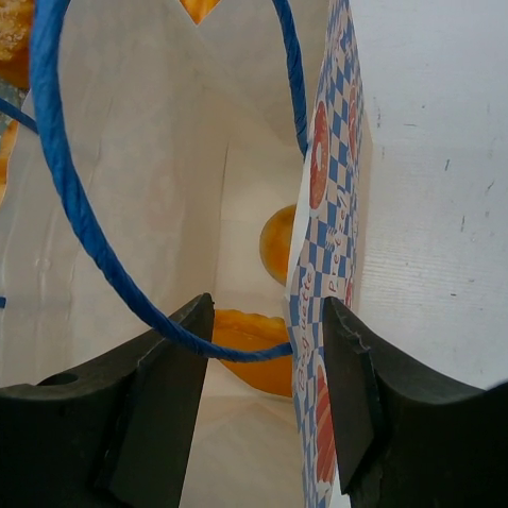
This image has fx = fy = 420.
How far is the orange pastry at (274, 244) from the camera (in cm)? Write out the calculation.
Actual size ≈ 6.2 cm
Edge pixels: (271, 275), (279, 211)
Size in pixels = √((279 − 271)² + (275 − 211)²) = 64 px
Distance from the camera = focal length × actual size / size in pixels = 420 × 6.2 / 64 = 40.7 cm
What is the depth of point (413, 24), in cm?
43.3
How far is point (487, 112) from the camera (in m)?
0.409
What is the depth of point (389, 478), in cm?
6.6
